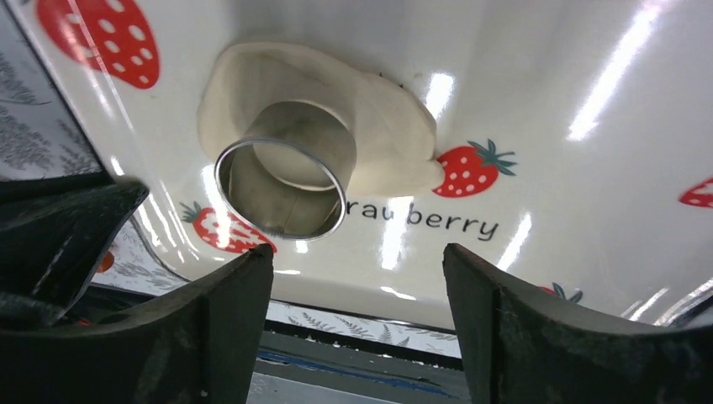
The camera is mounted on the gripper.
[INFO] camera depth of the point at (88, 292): 37 cm
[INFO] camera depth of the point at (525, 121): 16 cm
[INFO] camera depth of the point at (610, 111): 15 cm
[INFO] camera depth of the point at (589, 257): 21 cm
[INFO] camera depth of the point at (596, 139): 16 cm
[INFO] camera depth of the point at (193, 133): 20 cm
